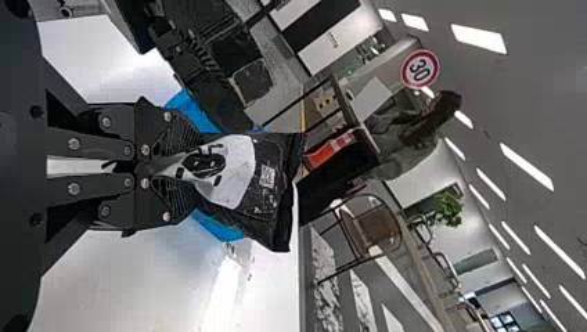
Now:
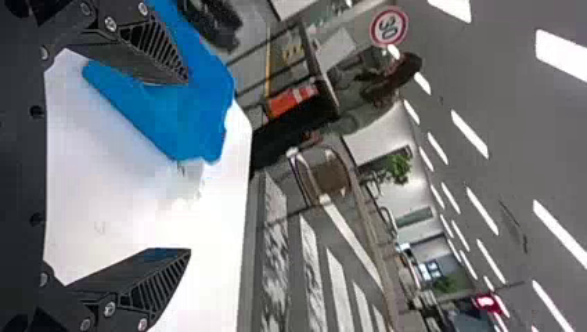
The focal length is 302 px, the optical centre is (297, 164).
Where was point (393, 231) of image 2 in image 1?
[454, 279]
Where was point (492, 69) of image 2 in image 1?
[539, 96]
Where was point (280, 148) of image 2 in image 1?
[323, 201]
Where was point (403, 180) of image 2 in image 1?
[456, 221]
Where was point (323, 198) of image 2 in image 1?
[372, 249]
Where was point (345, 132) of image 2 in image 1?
[389, 177]
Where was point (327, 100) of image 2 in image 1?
[366, 147]
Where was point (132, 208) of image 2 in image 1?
[182, 303]
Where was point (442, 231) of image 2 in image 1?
[512, 277]
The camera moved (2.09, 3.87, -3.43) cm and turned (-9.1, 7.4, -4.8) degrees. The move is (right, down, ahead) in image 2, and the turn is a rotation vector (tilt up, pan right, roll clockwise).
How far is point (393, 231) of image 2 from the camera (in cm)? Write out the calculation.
Same point in image 1: (454, 279)
Lens distortion: small
Corrected for the turn = (454, 279) rotated by (9.1, -7.4, 4.8) degrees = (394, 232)
Shift in x = 394 - 393 = 1 px, too small to triangulate
Depth by eye ≈ 664.7 cm
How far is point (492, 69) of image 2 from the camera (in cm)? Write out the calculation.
Same point in image 1: (539, 96)
Lens distortion: small
Corrected for the turn = (539, 96) rotated by (9.1, -7.4, 4.8) degrees = (495, 70)
Shift in x = 495 - 492 = 3 px, too small to triangulate
Depth by eye ≈ 334.0 cm
